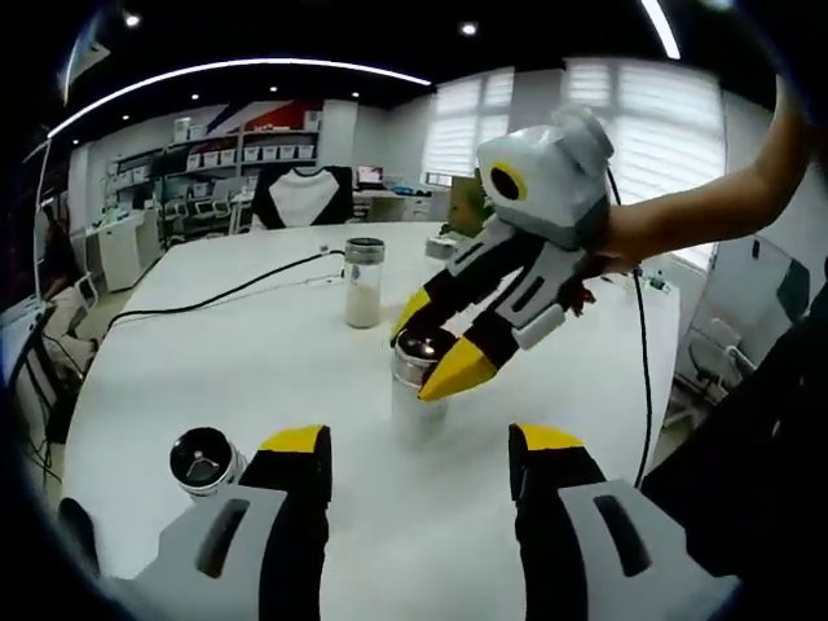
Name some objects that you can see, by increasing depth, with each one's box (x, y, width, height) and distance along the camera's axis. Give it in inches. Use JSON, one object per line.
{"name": "white window blind", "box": [422, 67, 92, 118], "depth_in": 115.9}
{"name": "laptop", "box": [356, 166, 30, 24], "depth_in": 120.5}
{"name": "white storage bin", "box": [220, 149, 15, 17], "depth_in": 124.1}
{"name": "white storage bin", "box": [243, 146, 17, 16], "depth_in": 132.6}
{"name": "white storage bin", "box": [261, 146, 17, 14], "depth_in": 139.9}
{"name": "white storage bin", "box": [279, 145, 17, 14], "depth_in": 146.8}
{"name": "white storage bin", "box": [298, 145, 16, 14], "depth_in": 152.7}

